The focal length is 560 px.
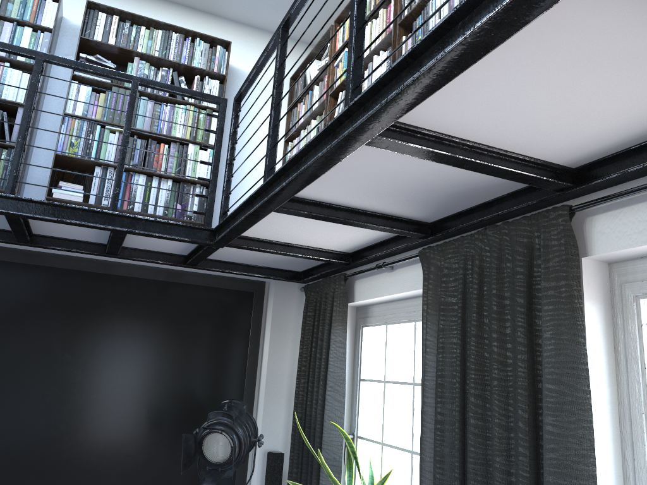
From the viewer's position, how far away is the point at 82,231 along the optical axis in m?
3.47

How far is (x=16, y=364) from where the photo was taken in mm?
3600

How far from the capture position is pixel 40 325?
370 cm

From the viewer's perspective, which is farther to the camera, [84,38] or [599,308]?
[84,38]

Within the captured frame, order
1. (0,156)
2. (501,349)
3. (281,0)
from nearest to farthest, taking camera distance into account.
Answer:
(501,349) < (0,156) < (281,0)

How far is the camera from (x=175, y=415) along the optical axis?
3914 mm

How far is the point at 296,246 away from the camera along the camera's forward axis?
341cm

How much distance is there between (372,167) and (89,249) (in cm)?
247

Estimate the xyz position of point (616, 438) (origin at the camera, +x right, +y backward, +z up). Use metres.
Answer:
(0.96, -1.84, -0.72)

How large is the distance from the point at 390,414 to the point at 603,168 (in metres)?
1.94

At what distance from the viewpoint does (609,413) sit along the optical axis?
6.09 feet

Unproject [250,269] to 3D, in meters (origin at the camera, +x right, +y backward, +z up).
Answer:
(-0.55, -4.19, -0.37)

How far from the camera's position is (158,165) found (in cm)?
387

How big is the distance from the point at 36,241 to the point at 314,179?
2.48m

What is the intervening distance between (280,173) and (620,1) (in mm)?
1367

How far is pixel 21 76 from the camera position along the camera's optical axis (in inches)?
142

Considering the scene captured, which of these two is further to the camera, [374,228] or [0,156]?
[0,156]

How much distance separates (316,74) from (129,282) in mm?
2041

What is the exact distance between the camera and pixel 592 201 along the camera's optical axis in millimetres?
1855

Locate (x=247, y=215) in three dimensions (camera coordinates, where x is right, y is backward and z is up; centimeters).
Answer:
(-35, -256, 2)

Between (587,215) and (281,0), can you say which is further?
(281,0)

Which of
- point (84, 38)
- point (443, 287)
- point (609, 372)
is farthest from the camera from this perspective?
point (84, 38)

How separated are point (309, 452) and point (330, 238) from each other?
53.6 inches
